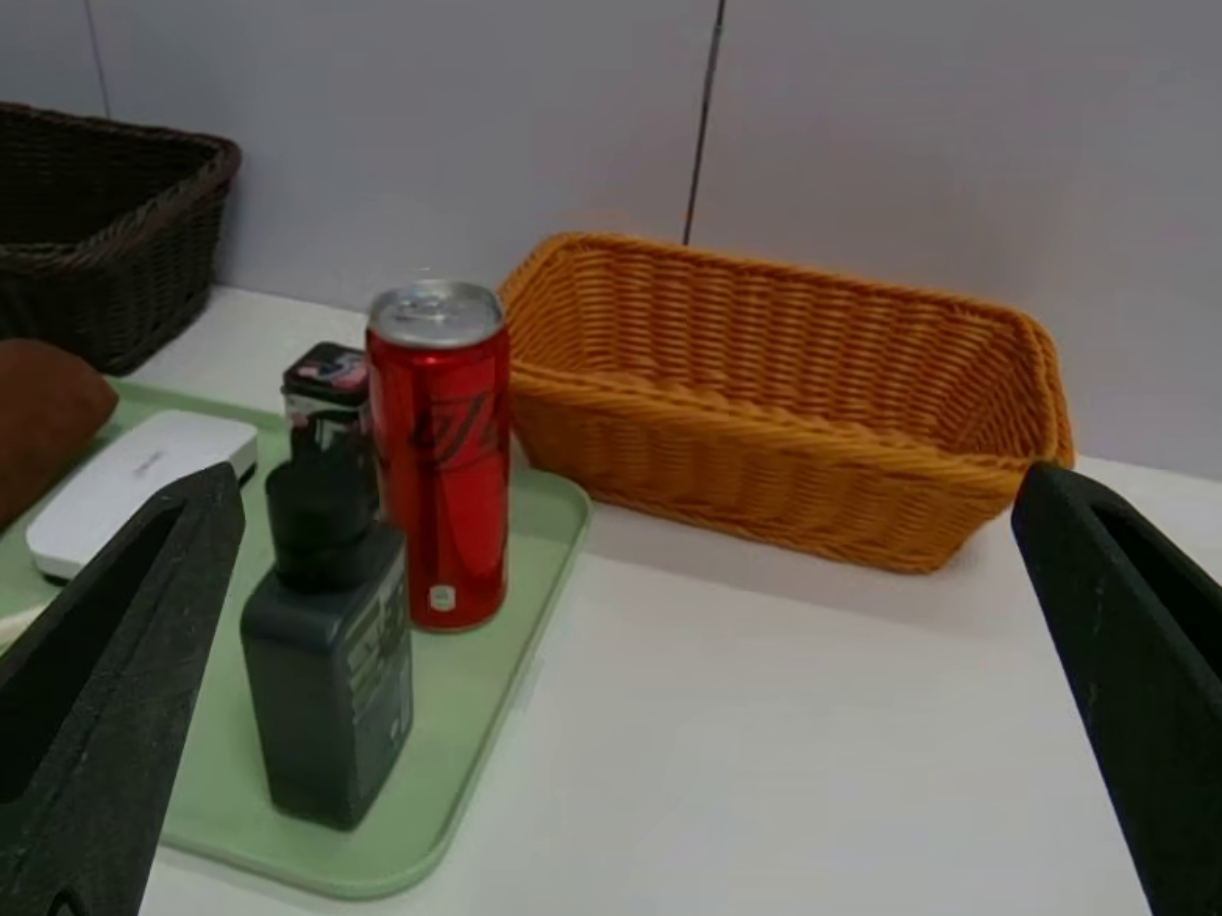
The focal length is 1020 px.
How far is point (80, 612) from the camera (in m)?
0.097
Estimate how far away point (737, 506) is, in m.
0.517
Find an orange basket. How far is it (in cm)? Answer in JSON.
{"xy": [802, 397], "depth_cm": 62.0}
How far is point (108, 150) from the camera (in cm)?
68.2
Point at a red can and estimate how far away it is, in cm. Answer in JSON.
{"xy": [436, 319], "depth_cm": 38.0}
